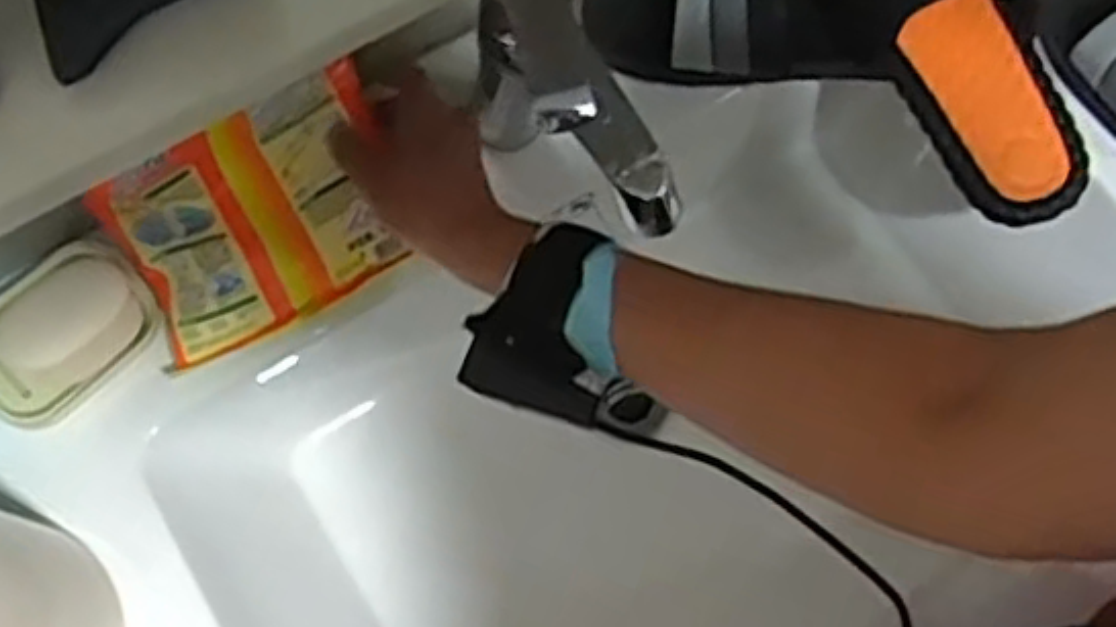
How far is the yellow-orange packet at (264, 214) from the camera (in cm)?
68.1
